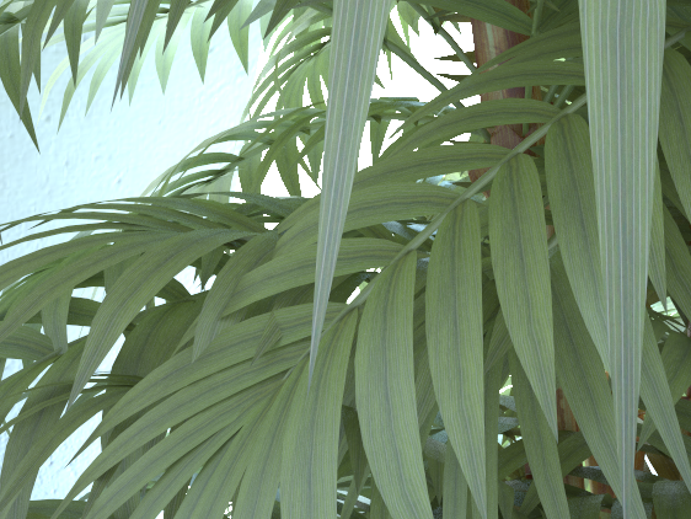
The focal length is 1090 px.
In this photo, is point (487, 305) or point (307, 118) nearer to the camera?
point (487, 305)

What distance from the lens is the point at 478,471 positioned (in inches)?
10.4

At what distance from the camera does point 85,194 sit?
1519 millimetres

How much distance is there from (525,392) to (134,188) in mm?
1262

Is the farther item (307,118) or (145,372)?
(307,118)

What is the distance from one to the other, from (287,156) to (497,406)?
0.33 m

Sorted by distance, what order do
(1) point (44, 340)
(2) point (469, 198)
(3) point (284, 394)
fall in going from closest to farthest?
(3) point (284, 394)
(2) point (469, 198)
(1) point (44, 340)

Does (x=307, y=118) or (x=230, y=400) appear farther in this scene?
(x=307, y=118)

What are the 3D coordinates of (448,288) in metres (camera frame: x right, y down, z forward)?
(0.03, 0.01, 0.29)

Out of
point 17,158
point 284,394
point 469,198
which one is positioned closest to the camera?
point 284,394

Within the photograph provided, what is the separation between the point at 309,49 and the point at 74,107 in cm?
77

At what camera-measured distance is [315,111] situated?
1.85ft

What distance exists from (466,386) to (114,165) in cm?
128

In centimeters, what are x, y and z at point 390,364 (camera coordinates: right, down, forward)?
(1, 3, 28)

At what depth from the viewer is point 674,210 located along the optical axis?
1.64ft

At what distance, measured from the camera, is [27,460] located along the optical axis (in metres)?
0.33

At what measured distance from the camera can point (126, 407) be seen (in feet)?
1.08

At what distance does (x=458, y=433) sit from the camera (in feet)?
0.88

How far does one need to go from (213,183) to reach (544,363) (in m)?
0.39

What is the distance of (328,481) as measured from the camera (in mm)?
271

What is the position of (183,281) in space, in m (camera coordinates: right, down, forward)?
(-0.25, 0.03, 1.70)

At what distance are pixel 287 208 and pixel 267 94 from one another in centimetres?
34

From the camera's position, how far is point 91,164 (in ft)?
4.86
